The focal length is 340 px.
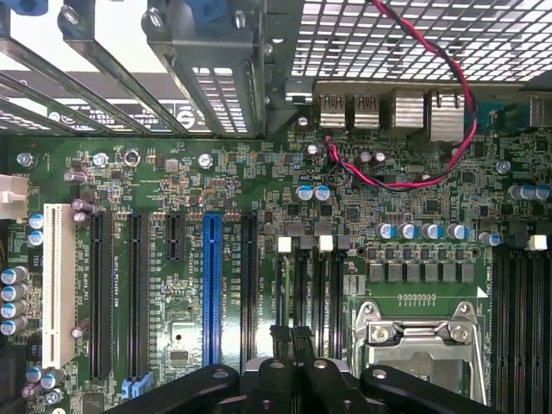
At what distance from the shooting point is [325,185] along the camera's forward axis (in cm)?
19.4

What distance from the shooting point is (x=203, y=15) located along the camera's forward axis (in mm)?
79

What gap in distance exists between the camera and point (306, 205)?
0.194m

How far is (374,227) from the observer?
0.195m

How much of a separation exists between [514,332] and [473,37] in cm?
16.7

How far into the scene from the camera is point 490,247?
0.196m

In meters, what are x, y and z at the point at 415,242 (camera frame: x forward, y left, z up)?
(0.195, -0.080, -0.018)

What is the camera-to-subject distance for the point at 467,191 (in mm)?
196

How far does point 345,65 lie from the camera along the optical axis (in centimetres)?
14.3

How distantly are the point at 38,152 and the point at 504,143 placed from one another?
0.268 metres

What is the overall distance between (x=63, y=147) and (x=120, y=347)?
0.117 metres

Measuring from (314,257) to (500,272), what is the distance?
0.109 metres

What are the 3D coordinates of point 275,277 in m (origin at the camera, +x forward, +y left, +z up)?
(0.193, 0.000, -0.038)

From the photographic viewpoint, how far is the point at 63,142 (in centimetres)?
19.0

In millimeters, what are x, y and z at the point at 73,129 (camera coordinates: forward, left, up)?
(177, 106, 43)

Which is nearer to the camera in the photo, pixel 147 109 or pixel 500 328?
pixel 147 109

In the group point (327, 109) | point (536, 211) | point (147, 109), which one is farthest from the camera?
point (536, 211)

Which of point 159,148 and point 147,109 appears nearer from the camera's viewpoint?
point 147,109

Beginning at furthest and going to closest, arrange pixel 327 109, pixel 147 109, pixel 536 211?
1. pixel 536 211
2. pixel 327 109
3. pixel 147 109

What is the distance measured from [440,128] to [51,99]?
0.172m

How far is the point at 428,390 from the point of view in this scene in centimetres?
8.6

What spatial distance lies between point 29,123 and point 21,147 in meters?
0.033
